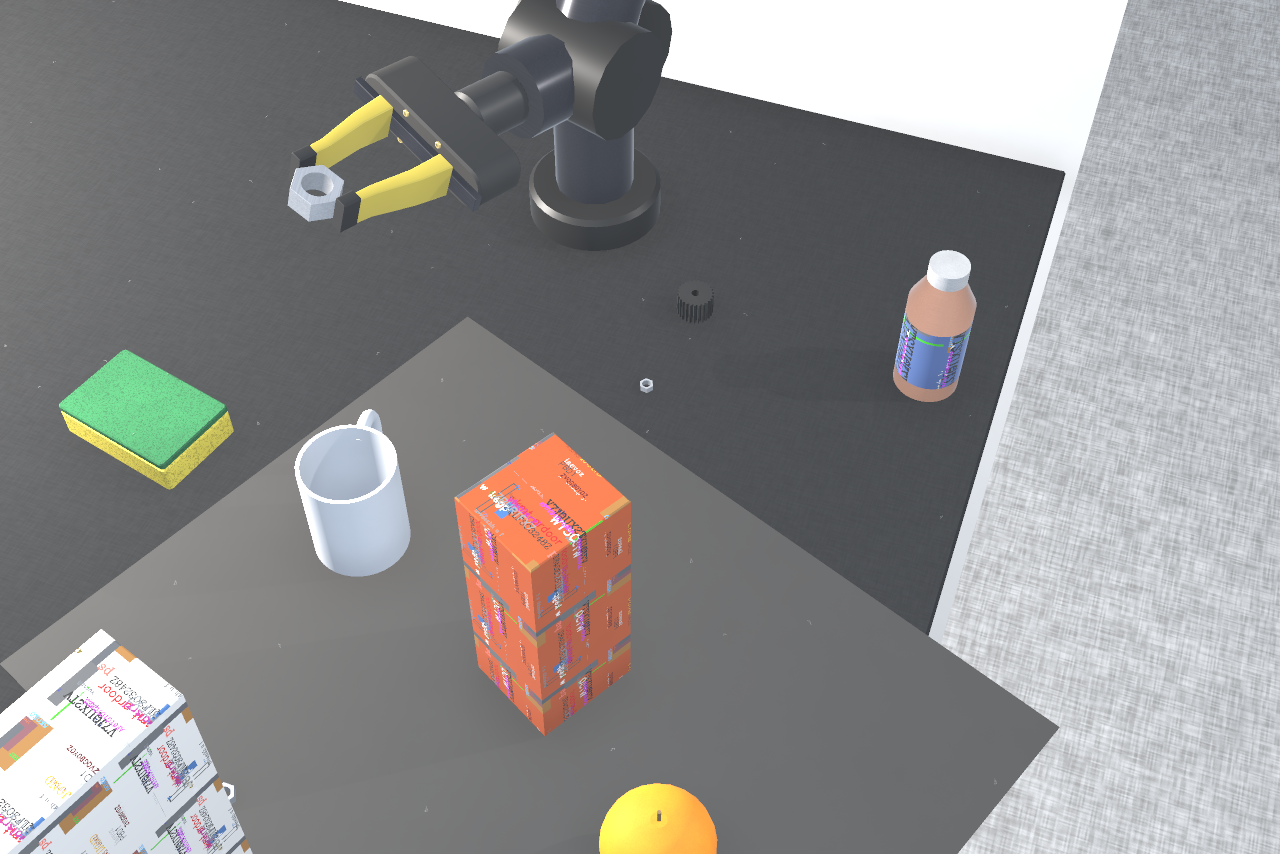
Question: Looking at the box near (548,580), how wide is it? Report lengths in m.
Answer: 0.104

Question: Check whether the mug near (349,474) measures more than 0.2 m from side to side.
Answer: no

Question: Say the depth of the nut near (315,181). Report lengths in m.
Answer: 1.024

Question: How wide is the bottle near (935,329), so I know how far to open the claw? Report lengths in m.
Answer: 0.049

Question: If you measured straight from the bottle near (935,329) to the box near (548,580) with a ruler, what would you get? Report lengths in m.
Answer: 0.402

